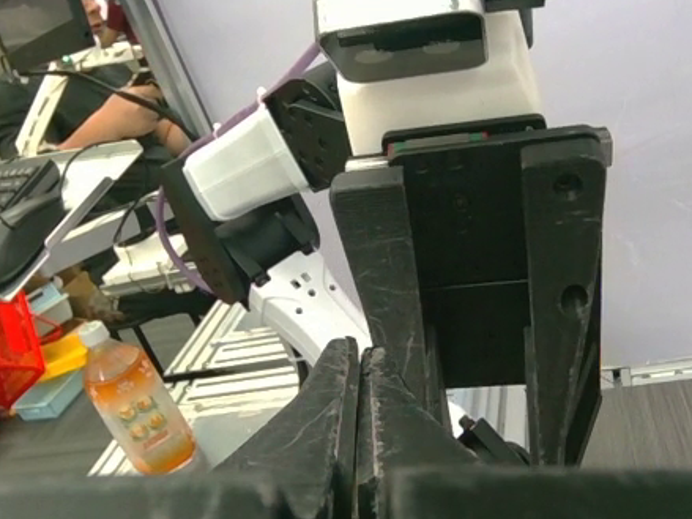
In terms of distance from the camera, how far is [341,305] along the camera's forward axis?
1.764ft

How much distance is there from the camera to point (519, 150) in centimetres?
18.6

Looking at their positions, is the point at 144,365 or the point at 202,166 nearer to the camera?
the point at 202,166

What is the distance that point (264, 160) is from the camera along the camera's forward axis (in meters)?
0.422

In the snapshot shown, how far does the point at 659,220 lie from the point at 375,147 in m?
0.577

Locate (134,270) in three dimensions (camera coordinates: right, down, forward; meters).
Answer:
(-0.425, 0.023, 1.397)

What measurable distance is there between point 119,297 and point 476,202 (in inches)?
54.98

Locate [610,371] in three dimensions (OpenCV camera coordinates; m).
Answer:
(0.297, 0.125, 0.748)

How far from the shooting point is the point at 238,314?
115.7 centimetres

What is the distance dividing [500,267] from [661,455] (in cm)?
49.7

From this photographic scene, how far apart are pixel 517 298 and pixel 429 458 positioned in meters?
0.133

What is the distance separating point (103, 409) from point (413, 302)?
662 mm

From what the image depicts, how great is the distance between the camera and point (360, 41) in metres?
0.168

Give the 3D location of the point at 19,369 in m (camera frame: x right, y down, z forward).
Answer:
(-1.358, 0.462, 2.878)

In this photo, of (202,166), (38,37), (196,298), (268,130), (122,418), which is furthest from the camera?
(196,298)

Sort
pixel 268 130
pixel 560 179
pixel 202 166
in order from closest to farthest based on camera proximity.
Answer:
pixel 560 179
pixel 268 130
pixel 202 166

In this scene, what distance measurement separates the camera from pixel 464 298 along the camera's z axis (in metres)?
0.213

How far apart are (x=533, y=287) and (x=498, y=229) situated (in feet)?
0.069

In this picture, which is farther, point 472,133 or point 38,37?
point 38,37

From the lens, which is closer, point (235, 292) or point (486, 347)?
point (486, 347)

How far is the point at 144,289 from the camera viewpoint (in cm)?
142.6

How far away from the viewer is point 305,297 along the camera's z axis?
0.535 metres

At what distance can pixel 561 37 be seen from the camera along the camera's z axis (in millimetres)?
624
